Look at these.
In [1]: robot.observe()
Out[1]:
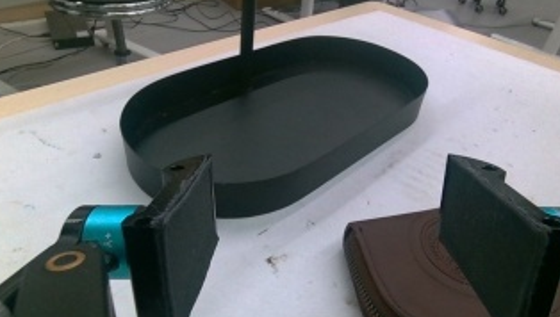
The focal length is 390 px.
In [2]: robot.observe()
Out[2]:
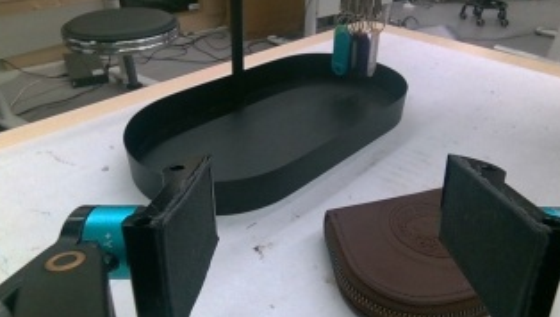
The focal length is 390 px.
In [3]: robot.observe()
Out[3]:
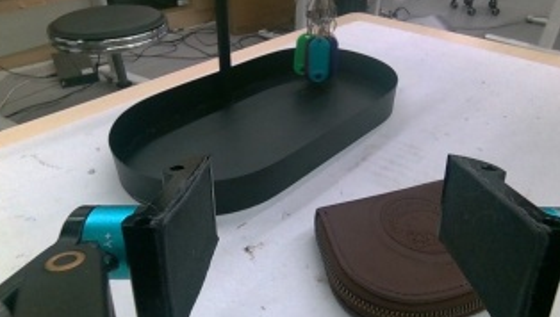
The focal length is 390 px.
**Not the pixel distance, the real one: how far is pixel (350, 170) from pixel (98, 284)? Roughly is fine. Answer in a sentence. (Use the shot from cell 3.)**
The 3D distance between pixel (350, 170) and pixel (98, 284) comes to 10 in.

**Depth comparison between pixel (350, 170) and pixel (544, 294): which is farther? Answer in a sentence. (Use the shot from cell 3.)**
As for pixel (350, 170) and pixel (544, 294), the farther away is pixel (350, 170).

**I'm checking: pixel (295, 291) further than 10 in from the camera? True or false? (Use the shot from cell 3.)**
false

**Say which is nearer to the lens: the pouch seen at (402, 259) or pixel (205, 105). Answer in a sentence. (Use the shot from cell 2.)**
Between the pouch seen at (402, 259) and pixel (205, 105), the lens is nearest to the pouch seen at (402, 259).

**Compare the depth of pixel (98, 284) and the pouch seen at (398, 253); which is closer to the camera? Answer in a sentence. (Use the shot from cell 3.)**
Weighing pixel (98, 284) against the pouch seen at (398, 253) for camera distance, the nearer is pixel (98, 284).

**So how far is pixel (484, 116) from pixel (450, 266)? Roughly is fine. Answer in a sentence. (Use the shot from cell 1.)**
A string stretched from pixel (484, 116) to pixel (450, 266) would measure 9 in.

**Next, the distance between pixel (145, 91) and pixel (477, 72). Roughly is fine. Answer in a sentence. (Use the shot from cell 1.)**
Measured point to point, pixel (145, 91) and pixel (477, 72) are 15 in apart.

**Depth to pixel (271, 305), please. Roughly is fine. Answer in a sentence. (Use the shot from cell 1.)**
By my estimate, pixel (271, 305) is 8 in from the camera.

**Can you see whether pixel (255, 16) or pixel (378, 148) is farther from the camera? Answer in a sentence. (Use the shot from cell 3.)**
Between pixel (255, 16) and pixel (378, 148), the more distant from the lens is pixel (255, 16).

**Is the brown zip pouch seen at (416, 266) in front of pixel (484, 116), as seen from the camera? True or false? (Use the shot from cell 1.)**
true

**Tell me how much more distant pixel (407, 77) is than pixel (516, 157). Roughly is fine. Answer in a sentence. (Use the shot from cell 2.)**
The depth of pixel (407, 77) exceeds that of pixel (516, 157) by 6 in.

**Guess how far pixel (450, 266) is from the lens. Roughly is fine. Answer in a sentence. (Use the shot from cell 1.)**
Pixel (450, 266) lies at roughly 8 in from the camera.

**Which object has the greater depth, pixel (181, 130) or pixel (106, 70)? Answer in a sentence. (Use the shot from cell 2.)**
Ranking pixel (181, 130) and pixel (106, 70) by depth, the farther comes out as pixel (106, 70).

